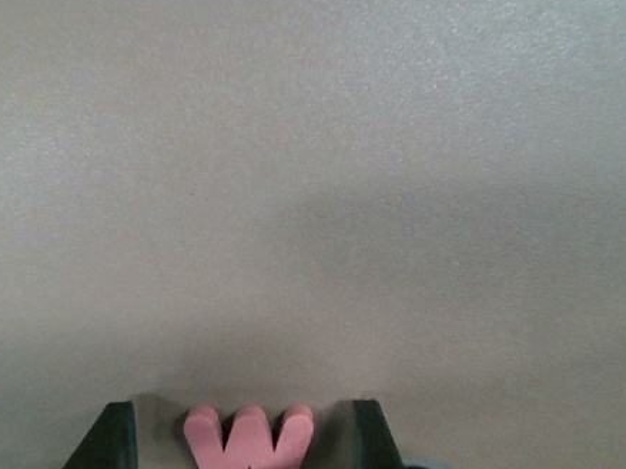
- distance the point at (x=593, y=24) to the point at (x=397, y=250) (millimeters): 85
- camera depth of the point at (x=397, y=250) (millimeters): 163
- estimated depth of the point at (x=104, y=465) (millimeters): 127
- distance from camera to the point at (x=407, y=342) (millimeters): 165
